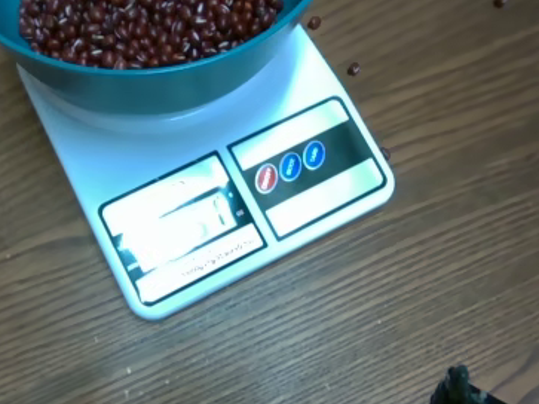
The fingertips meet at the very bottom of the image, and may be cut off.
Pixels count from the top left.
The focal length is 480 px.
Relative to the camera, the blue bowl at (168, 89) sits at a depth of 0.194 m.
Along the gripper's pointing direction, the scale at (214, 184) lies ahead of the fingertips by 0.159 m.
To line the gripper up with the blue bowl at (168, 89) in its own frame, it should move 0.015 m left and 0.038 m up.
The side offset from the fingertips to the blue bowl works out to 0.015 m left.
